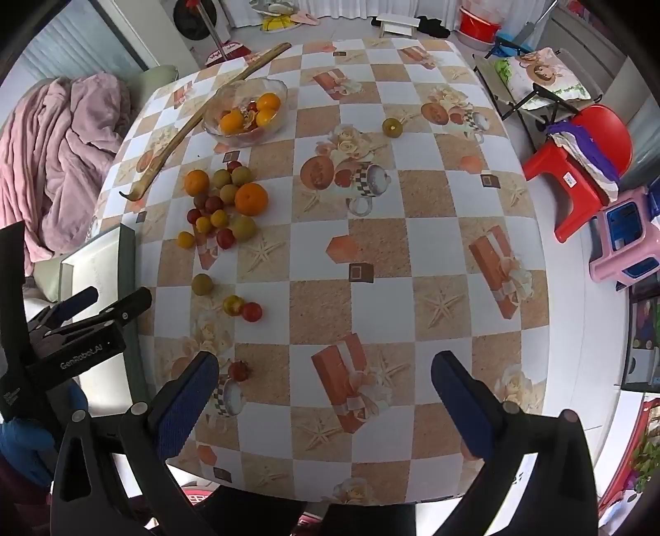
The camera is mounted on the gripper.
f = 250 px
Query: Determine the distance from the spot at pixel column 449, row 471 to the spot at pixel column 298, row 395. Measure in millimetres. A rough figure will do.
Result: About 197 millimetres
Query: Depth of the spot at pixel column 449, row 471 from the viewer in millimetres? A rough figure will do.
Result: About 199 millimetres
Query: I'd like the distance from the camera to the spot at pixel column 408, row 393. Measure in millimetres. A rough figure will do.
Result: About 228 millimetres
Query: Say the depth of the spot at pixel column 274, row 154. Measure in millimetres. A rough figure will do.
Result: About 305 millimetres
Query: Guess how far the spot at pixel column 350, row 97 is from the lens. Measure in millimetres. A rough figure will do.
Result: About 312 millimetres
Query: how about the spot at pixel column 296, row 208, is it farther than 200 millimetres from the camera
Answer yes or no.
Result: Yes
